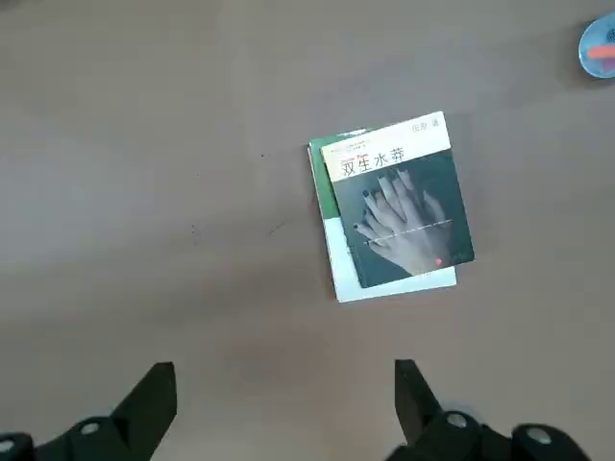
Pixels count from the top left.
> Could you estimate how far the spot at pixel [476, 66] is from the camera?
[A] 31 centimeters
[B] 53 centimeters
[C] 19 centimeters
B
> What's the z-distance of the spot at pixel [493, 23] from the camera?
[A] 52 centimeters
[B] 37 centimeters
A
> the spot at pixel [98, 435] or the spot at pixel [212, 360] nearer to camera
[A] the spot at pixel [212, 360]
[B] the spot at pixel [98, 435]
B
